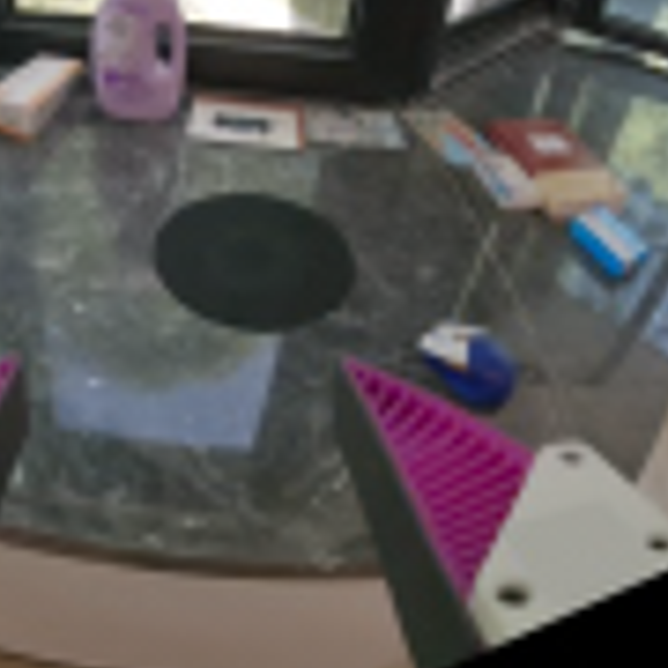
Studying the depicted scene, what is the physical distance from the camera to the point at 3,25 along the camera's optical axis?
801mm

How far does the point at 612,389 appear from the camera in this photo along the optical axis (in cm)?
66.8

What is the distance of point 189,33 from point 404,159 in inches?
14.66

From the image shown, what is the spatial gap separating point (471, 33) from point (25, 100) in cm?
88.4

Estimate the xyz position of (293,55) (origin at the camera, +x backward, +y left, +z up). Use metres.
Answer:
(-0.898, 0.053, 0.408)

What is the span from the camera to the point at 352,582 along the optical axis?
508 mm

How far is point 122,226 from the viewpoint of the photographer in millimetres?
690

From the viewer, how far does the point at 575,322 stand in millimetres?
727

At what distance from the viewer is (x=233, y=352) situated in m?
0.61

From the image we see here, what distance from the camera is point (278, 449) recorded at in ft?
1.81

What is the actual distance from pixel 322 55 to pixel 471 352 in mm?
536

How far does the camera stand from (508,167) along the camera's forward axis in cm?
88.6

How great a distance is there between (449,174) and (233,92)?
351 millimetres

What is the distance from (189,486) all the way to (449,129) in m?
0.70

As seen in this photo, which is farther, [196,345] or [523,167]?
[523,167]

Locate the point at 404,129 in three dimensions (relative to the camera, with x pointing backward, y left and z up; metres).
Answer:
(-0.949, -0.113, 0.300)

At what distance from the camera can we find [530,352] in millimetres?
686

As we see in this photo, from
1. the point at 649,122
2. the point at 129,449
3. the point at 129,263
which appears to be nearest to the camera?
the point at 129,449

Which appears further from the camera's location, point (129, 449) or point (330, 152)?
point (330, 152)

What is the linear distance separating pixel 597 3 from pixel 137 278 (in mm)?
1306

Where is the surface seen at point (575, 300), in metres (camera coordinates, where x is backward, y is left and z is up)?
(-0.756, -0.295, 0.022)

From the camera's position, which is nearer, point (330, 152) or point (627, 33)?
point (330, 152)

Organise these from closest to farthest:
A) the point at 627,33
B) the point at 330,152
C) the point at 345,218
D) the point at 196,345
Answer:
1. the point at 196,345
2. the point at 345,218
3. the point at 330,152
4. the point at 627,33
